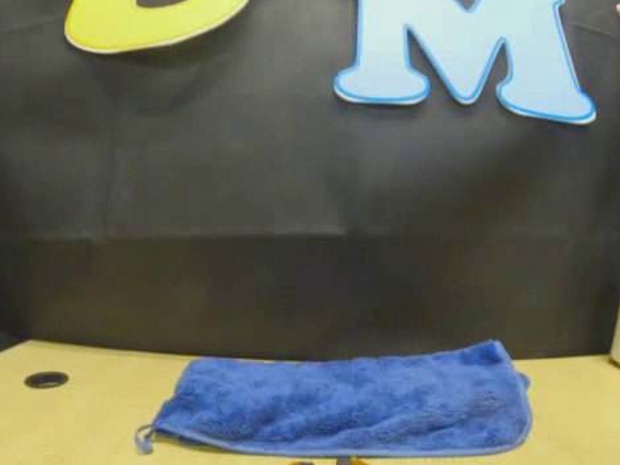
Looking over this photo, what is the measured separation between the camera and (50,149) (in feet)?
1.797

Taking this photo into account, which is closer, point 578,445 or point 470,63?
point 578,445

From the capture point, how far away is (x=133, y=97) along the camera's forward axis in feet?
1.811

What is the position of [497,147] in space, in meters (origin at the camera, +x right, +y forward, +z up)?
(0.258, 0.546, 0.142)

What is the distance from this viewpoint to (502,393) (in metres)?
0.371

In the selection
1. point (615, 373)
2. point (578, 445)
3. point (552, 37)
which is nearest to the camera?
point (578, 445)

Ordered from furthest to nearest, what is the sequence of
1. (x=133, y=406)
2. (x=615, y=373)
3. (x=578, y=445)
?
1. (x=615, y=373)
2. (x=133, y=406)
3. (x=578, y=445)

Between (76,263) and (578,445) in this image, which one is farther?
(76,263)

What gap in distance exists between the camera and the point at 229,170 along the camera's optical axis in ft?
1.835

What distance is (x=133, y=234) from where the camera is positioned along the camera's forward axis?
56.2 cm

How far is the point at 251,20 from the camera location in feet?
1.824

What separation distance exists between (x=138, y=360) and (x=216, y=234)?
236 millimetres

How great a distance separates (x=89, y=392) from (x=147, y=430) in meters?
0.139

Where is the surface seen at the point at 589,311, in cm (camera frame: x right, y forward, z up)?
(44.5, 56.1, -13.0)

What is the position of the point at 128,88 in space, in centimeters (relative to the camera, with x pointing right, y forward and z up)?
(-26.4, 55.0, 24.6)

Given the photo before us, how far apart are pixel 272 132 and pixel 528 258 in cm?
41.1

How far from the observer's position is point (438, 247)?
558 millimetres

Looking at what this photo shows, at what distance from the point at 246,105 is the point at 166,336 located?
1.275 ft

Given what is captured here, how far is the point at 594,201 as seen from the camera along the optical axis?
54.7cm

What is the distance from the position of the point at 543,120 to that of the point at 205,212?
506 mm

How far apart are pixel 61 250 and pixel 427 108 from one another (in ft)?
1.887

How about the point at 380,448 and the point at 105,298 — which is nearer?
the point at 380,448

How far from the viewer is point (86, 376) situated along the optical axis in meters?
0.473
